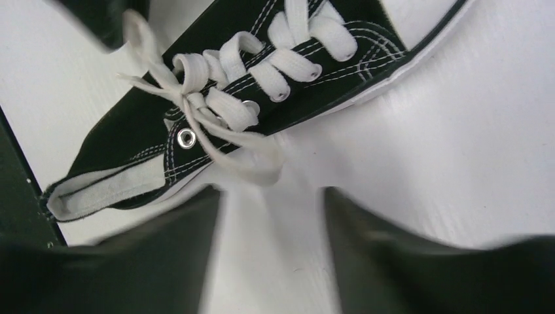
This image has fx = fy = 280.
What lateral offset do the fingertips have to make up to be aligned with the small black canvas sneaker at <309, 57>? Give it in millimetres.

17 to the right

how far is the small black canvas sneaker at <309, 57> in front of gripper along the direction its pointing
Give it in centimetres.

2.6

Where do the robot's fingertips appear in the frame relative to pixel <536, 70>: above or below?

below

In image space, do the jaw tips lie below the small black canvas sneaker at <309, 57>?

yes

